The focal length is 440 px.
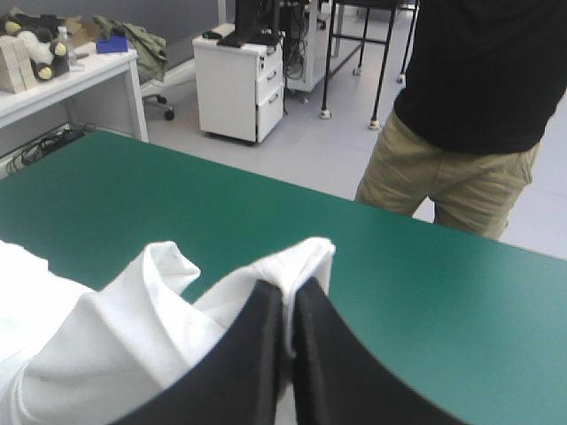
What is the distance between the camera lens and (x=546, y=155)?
101.24 inches

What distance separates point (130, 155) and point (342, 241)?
1.815 ft

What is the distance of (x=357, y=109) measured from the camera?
10.686ft

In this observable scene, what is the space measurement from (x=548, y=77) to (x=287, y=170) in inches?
69.65

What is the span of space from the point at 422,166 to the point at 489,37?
36.3 cm

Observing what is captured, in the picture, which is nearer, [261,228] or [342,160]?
[261,228]

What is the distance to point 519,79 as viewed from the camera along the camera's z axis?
2.669 feet

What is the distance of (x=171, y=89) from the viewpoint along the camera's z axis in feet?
11.236

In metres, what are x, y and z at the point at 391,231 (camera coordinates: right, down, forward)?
(0.211, 0.077, 0.850)

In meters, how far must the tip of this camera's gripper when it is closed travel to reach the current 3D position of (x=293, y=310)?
0.019

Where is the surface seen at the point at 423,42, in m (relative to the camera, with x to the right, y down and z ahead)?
(0.281, -0.298, 0.882)

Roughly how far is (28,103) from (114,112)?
76.8 cm

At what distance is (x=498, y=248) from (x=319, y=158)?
1.856 m

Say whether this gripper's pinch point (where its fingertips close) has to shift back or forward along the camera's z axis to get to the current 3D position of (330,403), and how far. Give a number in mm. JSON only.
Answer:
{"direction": "back", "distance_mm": 58}

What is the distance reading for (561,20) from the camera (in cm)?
73.9

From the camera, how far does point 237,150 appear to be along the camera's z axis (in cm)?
268.3

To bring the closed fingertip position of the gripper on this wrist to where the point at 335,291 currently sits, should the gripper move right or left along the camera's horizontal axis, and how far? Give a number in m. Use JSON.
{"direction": "right", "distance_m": 0.086}

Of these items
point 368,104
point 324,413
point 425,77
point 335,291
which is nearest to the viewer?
point 324,413

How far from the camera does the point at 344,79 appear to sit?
3761 mm

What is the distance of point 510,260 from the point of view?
792 mm

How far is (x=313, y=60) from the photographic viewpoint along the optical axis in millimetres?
3321

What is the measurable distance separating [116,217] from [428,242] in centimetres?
59.9

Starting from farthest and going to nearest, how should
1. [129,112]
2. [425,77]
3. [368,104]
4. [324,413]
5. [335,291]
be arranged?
[368,104], [129,112], [425,77], [335,291], [324,413]

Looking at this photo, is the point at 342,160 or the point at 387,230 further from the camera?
the point at 342,160

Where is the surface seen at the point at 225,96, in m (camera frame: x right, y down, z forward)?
(-0.343, -0.574, 2.646)

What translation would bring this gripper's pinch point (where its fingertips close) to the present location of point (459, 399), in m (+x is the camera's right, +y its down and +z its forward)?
(0.229, 0.239, 0.453)

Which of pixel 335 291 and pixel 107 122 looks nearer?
pixel 335 291
